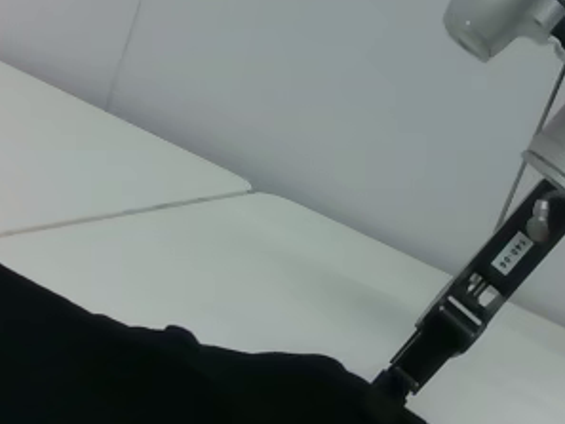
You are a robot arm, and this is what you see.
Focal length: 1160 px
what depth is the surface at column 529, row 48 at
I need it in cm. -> 84.1
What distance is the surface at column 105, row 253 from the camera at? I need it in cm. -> 66.8
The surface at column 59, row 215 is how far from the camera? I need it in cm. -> 70.1
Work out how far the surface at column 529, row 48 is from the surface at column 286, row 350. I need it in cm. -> 34.0
